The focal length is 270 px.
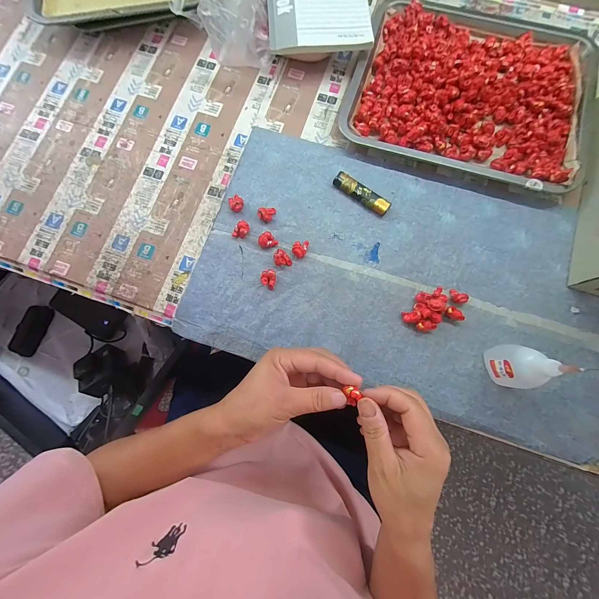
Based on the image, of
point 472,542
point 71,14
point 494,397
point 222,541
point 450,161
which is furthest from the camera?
point 472,542

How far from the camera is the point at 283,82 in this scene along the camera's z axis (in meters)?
0.401

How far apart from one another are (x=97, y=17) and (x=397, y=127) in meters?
0.447

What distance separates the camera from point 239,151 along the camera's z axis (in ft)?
1.248

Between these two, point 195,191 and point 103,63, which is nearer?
point 195,191

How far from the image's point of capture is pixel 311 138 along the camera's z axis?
381 mm

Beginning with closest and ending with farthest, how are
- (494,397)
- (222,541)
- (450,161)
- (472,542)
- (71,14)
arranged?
(222,541), (494,397), (450,161), (71,14), (472,542)

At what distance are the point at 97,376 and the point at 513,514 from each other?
49.43 inches

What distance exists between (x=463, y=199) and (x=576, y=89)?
0.204m

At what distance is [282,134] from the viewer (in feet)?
1.257

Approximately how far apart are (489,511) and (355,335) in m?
1.018

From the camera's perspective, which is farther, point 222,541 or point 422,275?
point 422,275

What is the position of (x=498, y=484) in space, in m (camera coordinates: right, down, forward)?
(0.660, 0.615, 0.890)

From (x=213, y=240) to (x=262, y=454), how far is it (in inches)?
11.54

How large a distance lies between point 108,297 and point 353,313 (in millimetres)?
308

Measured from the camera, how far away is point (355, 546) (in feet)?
0.974

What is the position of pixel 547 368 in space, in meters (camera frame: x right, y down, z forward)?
(0.221, 0.061, 0.240)

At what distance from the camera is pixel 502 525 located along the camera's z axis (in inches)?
34.01

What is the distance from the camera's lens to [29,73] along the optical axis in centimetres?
40.8

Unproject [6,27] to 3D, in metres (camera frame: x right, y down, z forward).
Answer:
(-0.449, -0.417, 0.426)

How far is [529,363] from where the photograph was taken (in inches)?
9.98

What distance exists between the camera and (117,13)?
0.386 meters

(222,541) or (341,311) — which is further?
(341,311)
